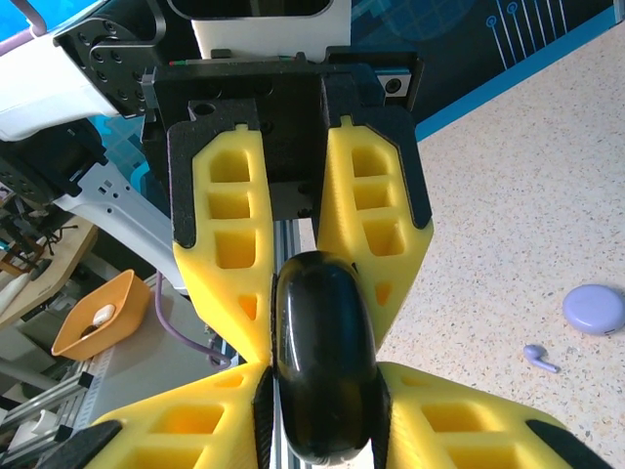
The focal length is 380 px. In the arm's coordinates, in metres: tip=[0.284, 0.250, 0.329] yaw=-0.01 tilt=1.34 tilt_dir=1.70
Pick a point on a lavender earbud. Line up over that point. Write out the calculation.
Lavender earbud: at (532, 352)
Going straight down, the gripper lands at: (319, 380)
Offset right in the image ≈ 0.052 m
Offset up in the image ≈ 0.153 m
Image right, in the arm's axes = (cos(yaw), sin(yaw)) = (cos(-0.01), sin(-0.01)) = (1.000, -0.010)
Image up, in the arm's axes = (-sin(yaw), cos(yaw)) = (0.010, 1.000)
Move = offset right × image right + offset up × image up = 0.052 × (1.000, -0.010) + 0.153 × (0.010, 1.000) = (0.054, 0.152) m
Goal = tip + move = (0.284, 0.250) + (0.054, 0.152) = (0.338, 0.402) m
Length of the move = √(0.054² + 0.152²) = 0.161 m
Already lined up (within 0.02 m)? 0.161 ≥ 0.02, so no
